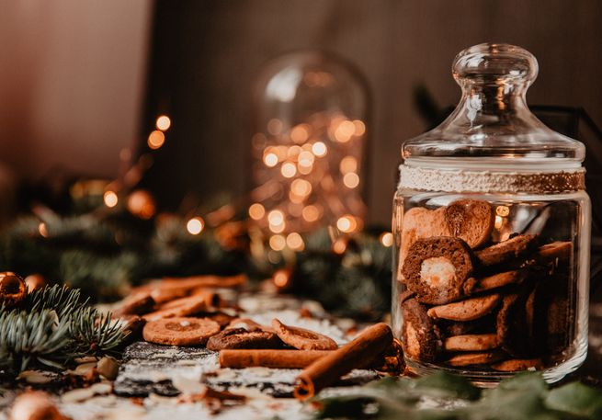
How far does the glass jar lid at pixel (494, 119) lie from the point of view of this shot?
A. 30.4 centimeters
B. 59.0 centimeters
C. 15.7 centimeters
B
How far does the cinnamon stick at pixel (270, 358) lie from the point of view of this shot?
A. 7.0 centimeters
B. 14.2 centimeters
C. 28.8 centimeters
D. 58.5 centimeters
D
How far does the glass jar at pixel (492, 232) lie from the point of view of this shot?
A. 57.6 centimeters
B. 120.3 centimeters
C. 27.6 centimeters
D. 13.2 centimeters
A
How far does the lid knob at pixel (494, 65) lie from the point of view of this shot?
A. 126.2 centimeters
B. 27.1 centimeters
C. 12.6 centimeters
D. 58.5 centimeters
D
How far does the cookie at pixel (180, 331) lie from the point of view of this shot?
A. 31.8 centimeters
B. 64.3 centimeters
B
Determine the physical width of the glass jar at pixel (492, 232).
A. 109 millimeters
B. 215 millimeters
A
